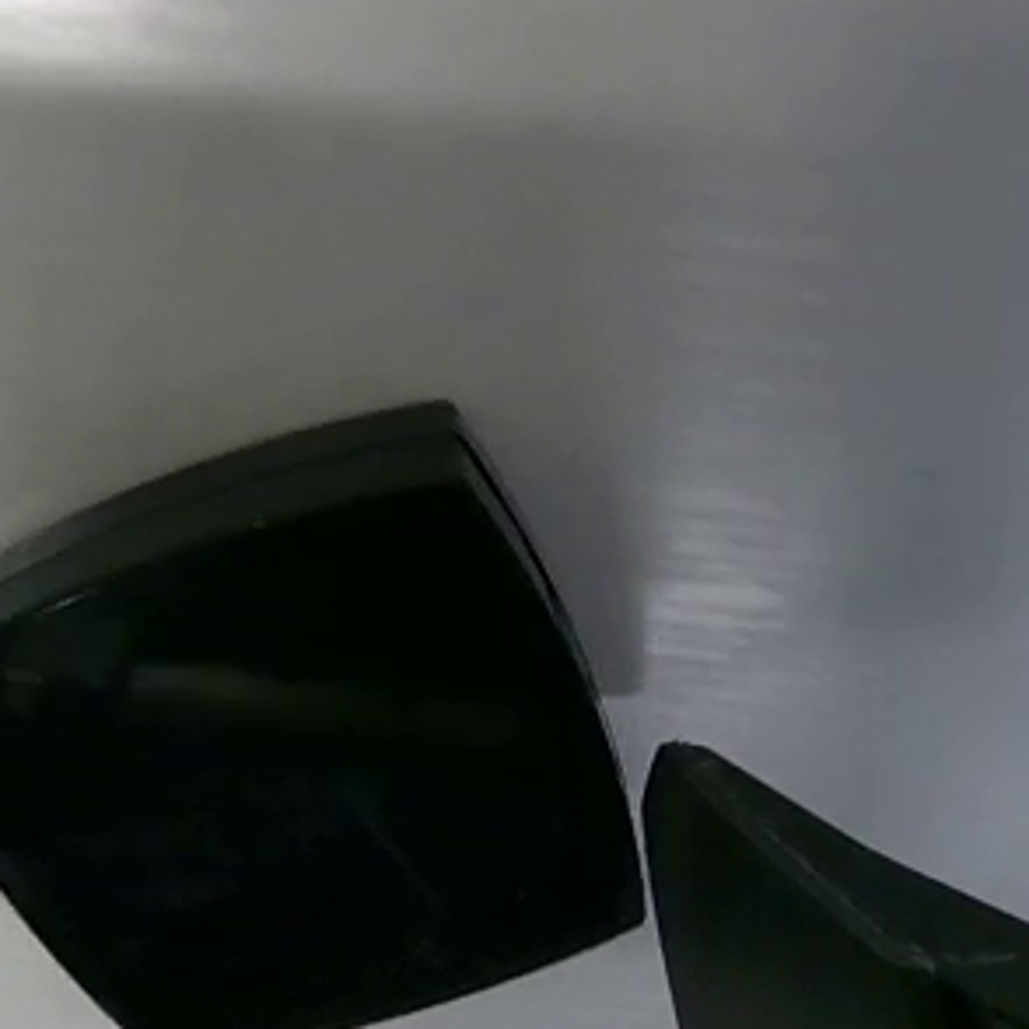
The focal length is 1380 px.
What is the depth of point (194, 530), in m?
0.13
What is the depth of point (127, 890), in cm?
14.8
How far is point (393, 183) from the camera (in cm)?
13.0
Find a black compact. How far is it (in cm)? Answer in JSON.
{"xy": [260, 736], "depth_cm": 13.9}
